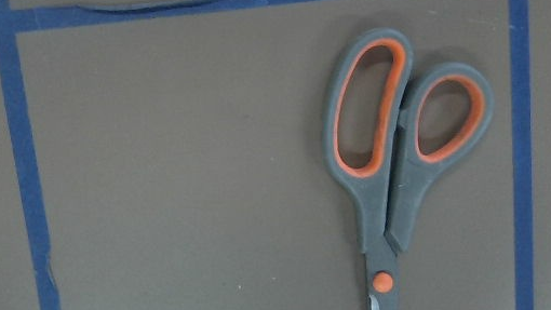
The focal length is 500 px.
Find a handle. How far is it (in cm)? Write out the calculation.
Location: (366, 183)
Edge pixels: (323, 131), (391, 143)
Span in the image = √((391 − 323)² + (143 − 131)²) = 69 px
Physical span ≈ 3.2 cm
Distance = focal length × physical span / span in the image = 500 × 3.2 / 69 = 23.2 cm
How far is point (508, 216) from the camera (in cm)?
25.3
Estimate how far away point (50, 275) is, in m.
0.239
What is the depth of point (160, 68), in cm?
22.9
